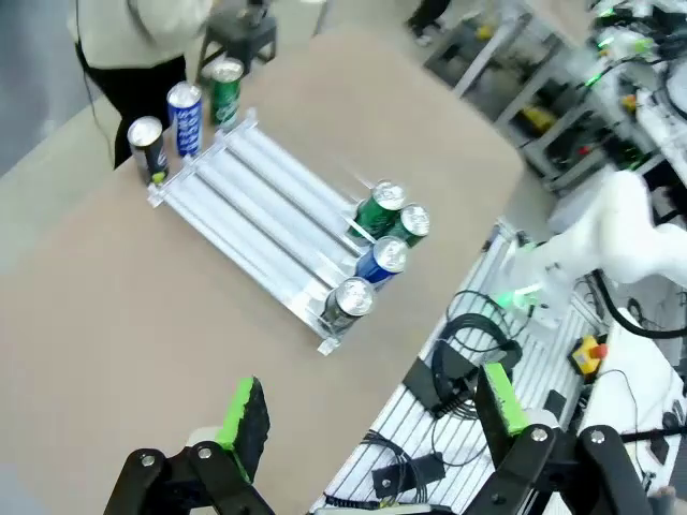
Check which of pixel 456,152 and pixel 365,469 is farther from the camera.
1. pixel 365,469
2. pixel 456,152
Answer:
2
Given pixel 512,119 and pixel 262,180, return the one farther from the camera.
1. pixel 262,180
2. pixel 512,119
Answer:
2
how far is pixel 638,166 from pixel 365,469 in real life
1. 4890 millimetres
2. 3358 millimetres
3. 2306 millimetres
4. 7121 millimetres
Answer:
3
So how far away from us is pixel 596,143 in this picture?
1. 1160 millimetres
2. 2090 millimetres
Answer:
2
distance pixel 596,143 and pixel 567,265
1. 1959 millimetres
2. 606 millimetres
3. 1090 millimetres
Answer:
1
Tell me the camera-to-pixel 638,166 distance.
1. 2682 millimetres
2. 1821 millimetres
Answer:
2
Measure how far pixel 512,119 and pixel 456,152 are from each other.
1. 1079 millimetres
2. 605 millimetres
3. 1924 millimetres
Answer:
3
